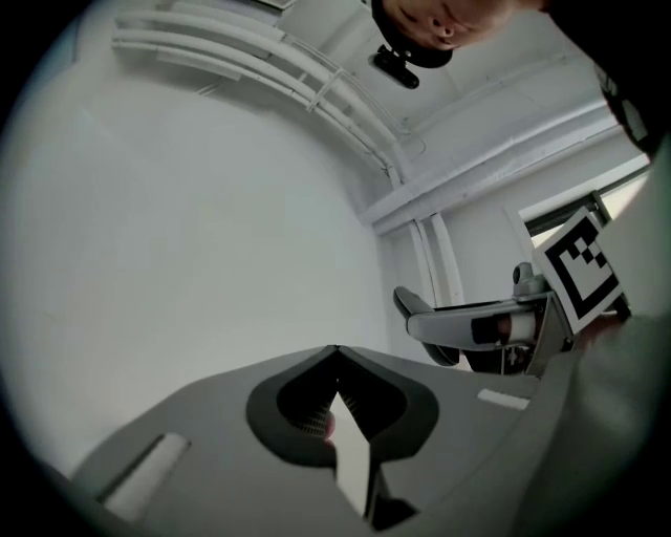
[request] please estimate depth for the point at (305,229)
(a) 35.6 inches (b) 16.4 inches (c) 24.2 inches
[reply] (a)
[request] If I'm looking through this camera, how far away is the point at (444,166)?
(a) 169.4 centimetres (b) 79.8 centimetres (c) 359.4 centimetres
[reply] (b)
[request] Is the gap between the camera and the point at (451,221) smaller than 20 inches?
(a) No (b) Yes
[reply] (a)
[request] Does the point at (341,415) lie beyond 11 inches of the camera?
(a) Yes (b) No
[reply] (a)
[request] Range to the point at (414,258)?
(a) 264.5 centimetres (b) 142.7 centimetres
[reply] (b)
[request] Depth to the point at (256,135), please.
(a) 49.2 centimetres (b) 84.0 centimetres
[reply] (b)
